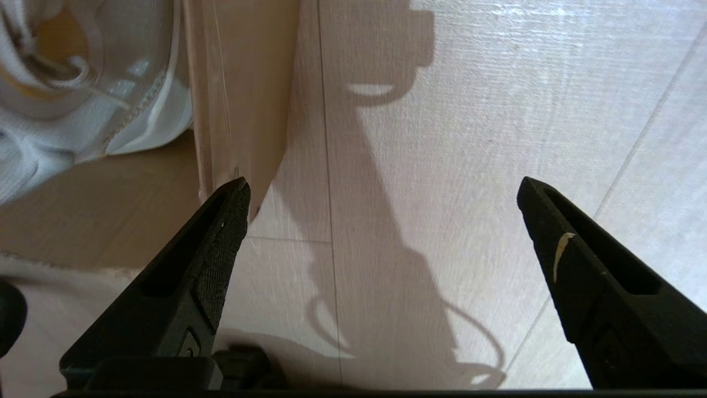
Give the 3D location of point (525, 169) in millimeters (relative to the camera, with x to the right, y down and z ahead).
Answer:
(119, -21, 249)

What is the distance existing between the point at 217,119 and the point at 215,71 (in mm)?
15

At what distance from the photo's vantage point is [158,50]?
16.9 cm

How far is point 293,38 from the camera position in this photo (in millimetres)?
204

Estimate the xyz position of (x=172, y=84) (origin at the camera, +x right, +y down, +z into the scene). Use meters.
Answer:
(-0.094, -0.059, 0.182)

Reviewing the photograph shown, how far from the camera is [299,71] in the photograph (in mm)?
221

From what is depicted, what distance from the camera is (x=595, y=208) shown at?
26.1 centimetres

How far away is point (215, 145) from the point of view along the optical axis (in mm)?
121

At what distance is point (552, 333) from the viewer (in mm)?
358

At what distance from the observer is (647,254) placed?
0.914 ft

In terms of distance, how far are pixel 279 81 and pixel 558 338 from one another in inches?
14.38

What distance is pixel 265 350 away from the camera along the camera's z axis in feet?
1.462
